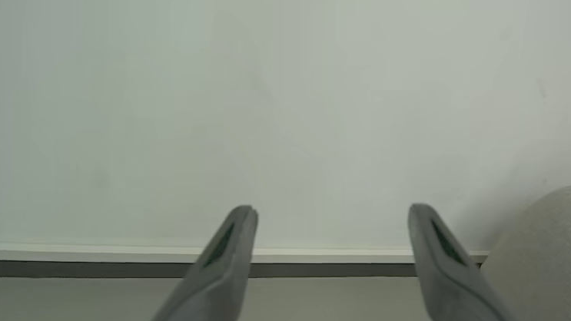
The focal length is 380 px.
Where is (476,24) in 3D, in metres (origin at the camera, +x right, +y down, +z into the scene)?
(0.264, -0.188, 0.503)

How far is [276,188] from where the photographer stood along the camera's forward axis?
0.609 m

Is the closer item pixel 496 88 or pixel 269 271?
pixel 496 88

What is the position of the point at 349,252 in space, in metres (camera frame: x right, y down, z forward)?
(0.123, 0.177, 0.703)

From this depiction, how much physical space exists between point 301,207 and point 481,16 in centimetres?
39.3

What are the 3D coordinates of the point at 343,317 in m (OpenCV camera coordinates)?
(0.106, 0.287, 0.658)

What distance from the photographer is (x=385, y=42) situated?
1.652 feet

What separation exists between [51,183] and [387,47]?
20.02 inches

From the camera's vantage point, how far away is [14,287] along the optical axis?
617 mm

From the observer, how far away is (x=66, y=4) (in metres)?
0.443

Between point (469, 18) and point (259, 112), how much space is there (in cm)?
31.6

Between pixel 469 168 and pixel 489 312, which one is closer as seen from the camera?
pixel 489 312

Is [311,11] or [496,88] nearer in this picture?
[311,11]

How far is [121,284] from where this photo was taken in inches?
25.82

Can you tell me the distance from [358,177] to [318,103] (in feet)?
0.507

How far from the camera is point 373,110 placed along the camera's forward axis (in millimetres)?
555

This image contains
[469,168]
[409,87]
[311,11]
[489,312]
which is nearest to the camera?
[489,312]

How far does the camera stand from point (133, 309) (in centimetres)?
61.8

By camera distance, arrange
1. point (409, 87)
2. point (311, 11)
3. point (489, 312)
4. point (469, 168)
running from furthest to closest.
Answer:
point (469, 168), point (409, 87), point (311, 11), point (489, 312)

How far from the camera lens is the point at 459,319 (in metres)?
0.068

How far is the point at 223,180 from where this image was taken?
589 millimetres

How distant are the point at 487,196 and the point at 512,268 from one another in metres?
0.166

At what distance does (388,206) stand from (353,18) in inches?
13.09
